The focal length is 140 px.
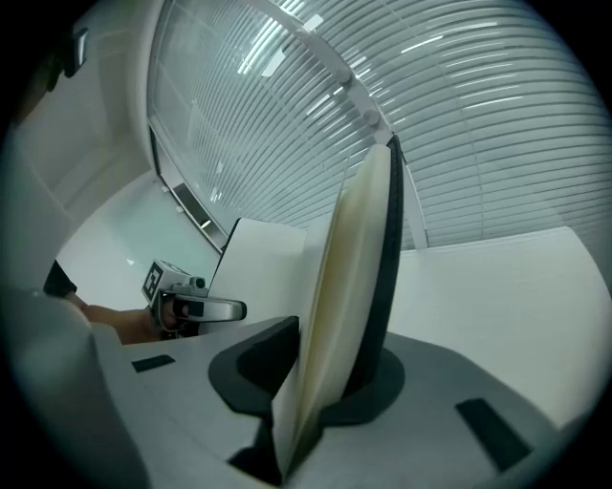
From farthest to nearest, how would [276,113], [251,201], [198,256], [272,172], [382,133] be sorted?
[198,256] > [251,201] > [272,172] > [276,113] > [382,133]

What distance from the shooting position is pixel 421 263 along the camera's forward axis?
11.23 inches

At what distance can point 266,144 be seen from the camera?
1.313 feet

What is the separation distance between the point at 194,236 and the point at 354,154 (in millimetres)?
2307

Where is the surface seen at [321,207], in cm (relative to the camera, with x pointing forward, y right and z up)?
(45.2, 5.0, 11.6)

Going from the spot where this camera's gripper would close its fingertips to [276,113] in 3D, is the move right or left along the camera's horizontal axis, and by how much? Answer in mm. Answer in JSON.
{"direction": "left", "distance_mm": 75}

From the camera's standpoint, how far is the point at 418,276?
26.7cm

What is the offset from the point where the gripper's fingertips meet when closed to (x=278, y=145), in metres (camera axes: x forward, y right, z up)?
(0.278, -0.076, 0.351)

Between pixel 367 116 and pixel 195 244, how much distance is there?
2.379 meters

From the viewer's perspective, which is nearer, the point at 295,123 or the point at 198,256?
the point at 295,123

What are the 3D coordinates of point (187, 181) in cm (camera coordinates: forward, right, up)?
(92.6, -96.2, 50.4)

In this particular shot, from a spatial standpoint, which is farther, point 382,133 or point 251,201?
point 251,201

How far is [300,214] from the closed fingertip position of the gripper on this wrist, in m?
0.441

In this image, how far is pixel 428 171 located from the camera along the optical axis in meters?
0.235

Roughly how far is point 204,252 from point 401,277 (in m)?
2.359

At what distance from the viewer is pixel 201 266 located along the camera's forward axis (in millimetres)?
1863

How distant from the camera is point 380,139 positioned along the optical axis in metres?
0.233

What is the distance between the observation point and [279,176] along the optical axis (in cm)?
45.3

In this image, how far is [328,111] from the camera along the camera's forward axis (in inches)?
10.32

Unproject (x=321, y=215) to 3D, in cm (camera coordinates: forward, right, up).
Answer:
(46.9, 5.1, 9.4)

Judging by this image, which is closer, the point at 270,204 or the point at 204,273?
the point at 270,204

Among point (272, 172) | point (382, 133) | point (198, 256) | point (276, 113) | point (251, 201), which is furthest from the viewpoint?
point (198, 256)

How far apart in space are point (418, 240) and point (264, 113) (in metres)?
0.559

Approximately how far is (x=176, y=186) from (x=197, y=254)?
1.062 m

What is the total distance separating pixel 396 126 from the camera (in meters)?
0.218

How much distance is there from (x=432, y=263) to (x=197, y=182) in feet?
4.245

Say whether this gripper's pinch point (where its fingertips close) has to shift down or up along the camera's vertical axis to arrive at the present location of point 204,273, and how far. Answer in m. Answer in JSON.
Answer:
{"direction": "down", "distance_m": 0.398}
